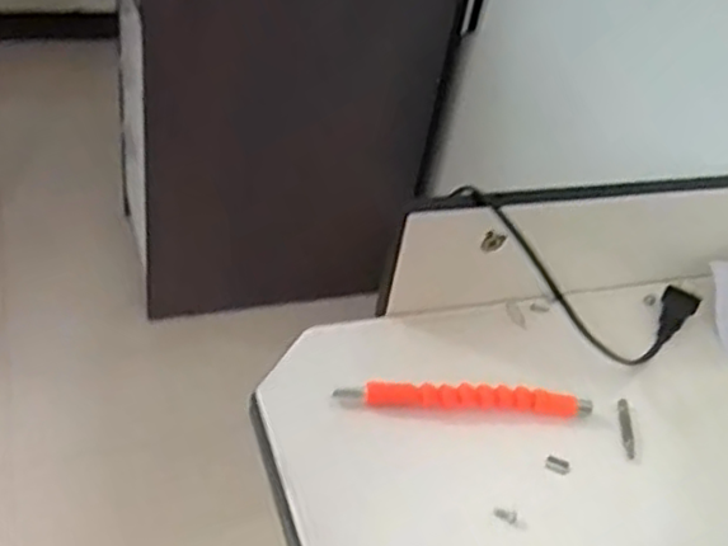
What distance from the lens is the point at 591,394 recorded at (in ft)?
1.829

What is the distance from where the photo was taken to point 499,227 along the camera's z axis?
57.8cm

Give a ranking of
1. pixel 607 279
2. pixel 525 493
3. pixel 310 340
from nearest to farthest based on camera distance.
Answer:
1. pixel 525 493
2. pixel 310 340
3. pixel 607 279

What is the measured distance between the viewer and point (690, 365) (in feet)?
1.983

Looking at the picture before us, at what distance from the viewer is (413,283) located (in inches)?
23.23

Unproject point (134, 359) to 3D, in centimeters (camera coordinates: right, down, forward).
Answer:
(-43.7, 16.6, 159.0)

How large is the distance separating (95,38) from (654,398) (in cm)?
202.9

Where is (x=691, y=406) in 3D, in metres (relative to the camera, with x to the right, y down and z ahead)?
(0.224, 0.091, 0.570)

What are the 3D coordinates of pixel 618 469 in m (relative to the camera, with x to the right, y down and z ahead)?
(0.158, 0.122, 0.521)

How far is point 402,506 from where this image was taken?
48.8 centimetres

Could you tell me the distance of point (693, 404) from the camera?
0.573 m

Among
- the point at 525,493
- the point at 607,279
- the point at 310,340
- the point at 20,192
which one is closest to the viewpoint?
the point at 525,493

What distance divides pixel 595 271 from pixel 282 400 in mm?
272

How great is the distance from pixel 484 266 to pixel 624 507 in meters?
0.188

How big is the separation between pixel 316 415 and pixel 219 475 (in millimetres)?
1001

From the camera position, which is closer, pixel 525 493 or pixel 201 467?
pixel 525 493

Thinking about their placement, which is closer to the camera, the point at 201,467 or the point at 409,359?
the point at 409,359

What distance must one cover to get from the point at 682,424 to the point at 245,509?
1063mm

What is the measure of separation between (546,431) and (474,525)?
0.289ft

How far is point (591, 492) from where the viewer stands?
1.658 ft

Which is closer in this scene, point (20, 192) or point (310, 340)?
point (310, 340)

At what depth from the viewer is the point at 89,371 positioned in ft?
5.180

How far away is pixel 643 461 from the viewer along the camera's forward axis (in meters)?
0.527
